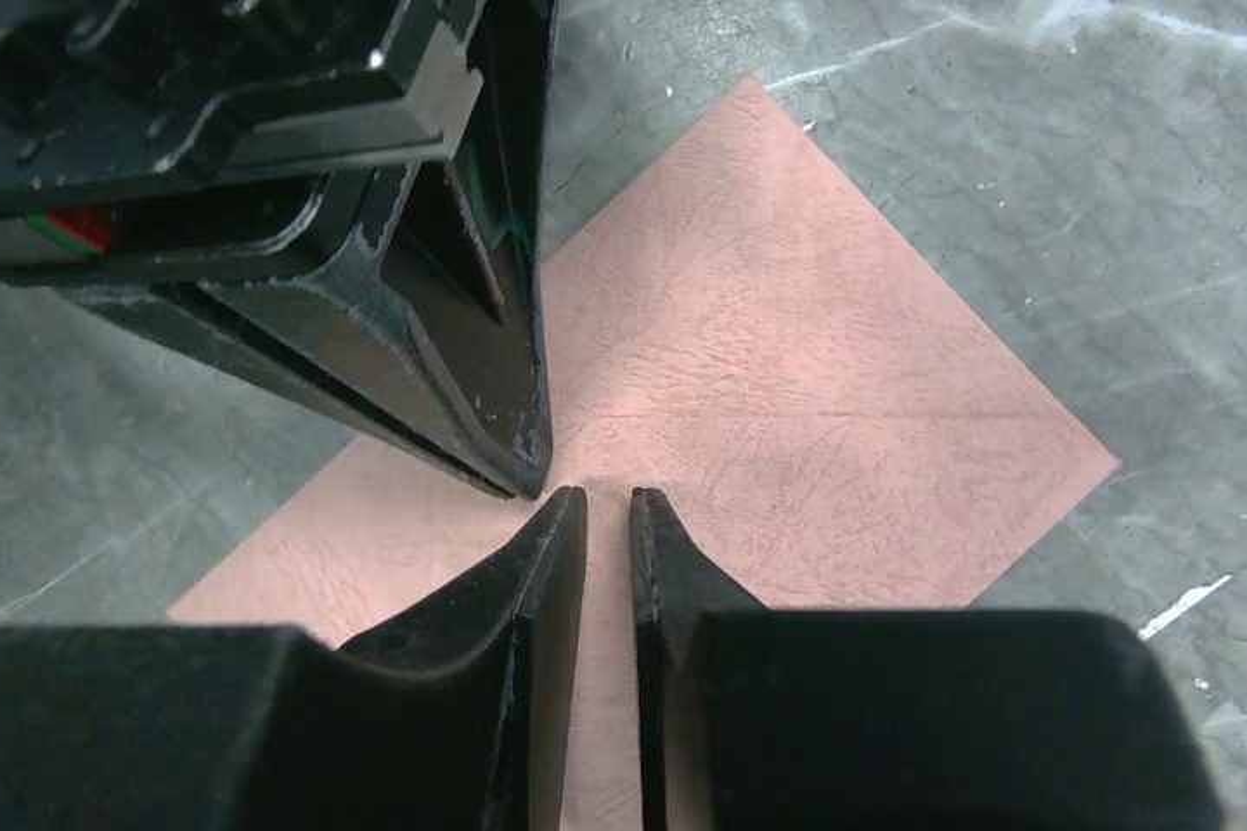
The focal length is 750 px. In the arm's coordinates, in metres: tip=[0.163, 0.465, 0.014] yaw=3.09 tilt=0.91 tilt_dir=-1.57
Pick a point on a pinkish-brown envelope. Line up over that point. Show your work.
Pinkish-brown envelope: at (788, 385)
Going straight down, the gripper lands at: (610, 504)
Gap right in the picture: about 0.037 m
Gap up in the picture: about 0.024 m
Picture right, in the arm's axes = (cos(yaw), sin(yaw)) = (cos(3.09), sin(3.09)) = (-0.999, 0.052)
Picture up, in the arm's axes = (-sin(yaw), cos(yaw)) = (-0.052, -0.999)
Move = gap right * picture right + gap up * picture up = 0.037 * (-0.999, 0.052) + 0.024 * (-0.052, -0.999) = (-0.038, -0.022) m
New position = tip + move = (0.163, 0.465) + (-0.038, -0.022) = (0.125, 0.443) m
Length of the move = sqrt((-0.038)^2 + (-0.022)^2) = 0.044 m
Already lined up (within 0.02 m)? 0.044 >= 0.02, so no
